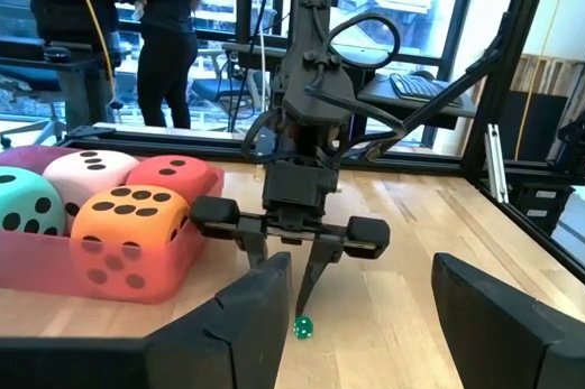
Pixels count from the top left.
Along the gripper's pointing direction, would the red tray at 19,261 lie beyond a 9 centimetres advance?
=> Yes
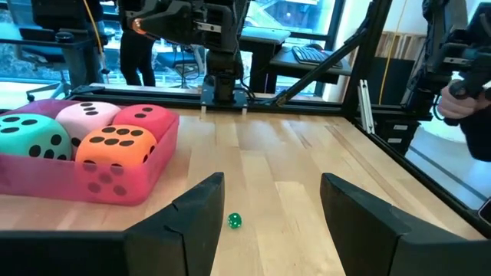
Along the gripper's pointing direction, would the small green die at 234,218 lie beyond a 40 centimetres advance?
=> No
